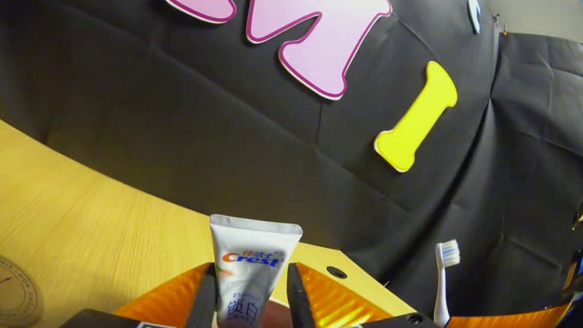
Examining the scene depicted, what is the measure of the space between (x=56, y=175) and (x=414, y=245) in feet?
3.230

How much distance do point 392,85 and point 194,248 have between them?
517 millimetres

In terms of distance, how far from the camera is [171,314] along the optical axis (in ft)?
0.256

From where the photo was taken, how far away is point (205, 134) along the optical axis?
39.3 cm

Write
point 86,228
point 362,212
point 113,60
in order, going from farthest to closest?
point 362,212, point 113,60, point 86,228

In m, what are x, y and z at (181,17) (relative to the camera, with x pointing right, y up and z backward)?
(-0.155, 0.247, -0.286)

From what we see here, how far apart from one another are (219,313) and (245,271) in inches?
1.67

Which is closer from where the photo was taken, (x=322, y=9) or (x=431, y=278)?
(x=322, y=9)

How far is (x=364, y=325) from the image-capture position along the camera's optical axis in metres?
0.072

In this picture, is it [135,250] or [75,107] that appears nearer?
[135,250]

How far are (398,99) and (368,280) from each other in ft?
1.585

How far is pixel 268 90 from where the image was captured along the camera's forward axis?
398 millimetres

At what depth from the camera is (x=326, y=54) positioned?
0.404 meters

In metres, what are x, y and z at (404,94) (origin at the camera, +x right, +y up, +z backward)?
(0.262, 0.175, -0.514)

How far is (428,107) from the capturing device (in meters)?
0.557

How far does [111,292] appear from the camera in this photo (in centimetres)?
16.1

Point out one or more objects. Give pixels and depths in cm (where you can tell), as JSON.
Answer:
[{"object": "toothpaste", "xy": [251, 275], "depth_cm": 11.4}, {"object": "desktop", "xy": [16, 213]}]

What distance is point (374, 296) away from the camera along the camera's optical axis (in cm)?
45.7
